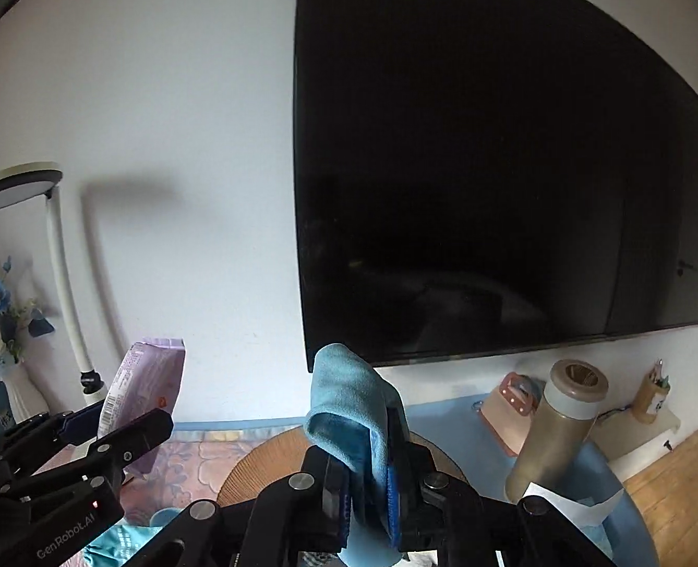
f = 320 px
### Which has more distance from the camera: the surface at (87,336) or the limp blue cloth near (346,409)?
the surface at (87,336)

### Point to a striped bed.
This image doesn't seem to have a striped bed in it.

